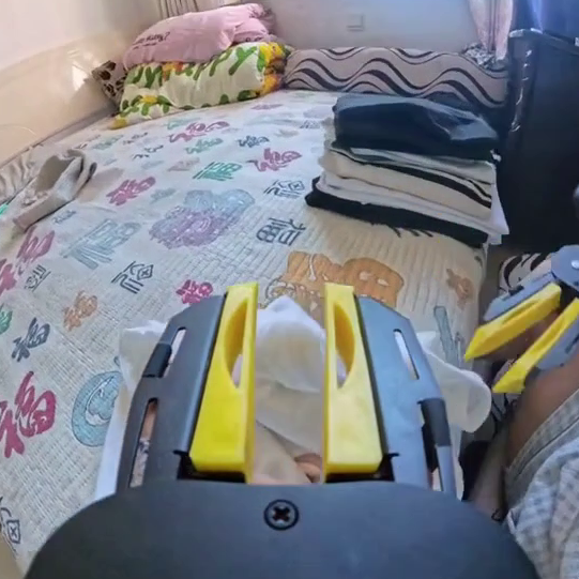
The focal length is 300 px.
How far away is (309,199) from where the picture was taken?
0.554 metres

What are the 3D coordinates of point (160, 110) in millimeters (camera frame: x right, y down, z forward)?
(-701, -953, 1345)

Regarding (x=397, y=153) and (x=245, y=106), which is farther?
(x=245, y=106)

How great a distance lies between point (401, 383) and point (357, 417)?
0.056 ft

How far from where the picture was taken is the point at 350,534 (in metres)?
0.043

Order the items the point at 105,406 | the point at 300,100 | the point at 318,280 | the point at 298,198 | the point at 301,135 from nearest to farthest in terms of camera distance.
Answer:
the point at 105,406
the point at 318,280
the point at 298,198
the point at 301,135
the point at 300,100

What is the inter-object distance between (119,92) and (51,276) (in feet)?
6.573

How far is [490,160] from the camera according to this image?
41.3 cm

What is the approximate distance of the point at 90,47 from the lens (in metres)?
1.534

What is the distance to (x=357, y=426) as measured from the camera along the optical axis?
0.069 meters

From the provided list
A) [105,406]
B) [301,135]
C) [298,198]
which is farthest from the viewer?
[301,135]

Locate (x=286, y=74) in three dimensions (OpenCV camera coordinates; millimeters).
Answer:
(-20, -1181, 1391)

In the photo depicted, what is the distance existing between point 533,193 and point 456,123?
74.9cm

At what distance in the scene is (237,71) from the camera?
1.238 meters

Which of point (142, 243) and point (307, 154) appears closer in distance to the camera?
point (142, 243)

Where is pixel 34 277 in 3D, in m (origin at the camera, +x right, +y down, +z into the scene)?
(-0.545, -0.019, 0.503)

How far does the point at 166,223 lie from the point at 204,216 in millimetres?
84

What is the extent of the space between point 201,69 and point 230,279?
1513 millimetres

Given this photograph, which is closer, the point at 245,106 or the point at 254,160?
the point at 254,160

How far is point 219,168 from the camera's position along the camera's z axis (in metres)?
0.716

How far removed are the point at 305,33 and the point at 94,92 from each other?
1.648m

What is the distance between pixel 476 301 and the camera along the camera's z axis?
1.334 ft

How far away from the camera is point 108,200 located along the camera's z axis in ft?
2.295
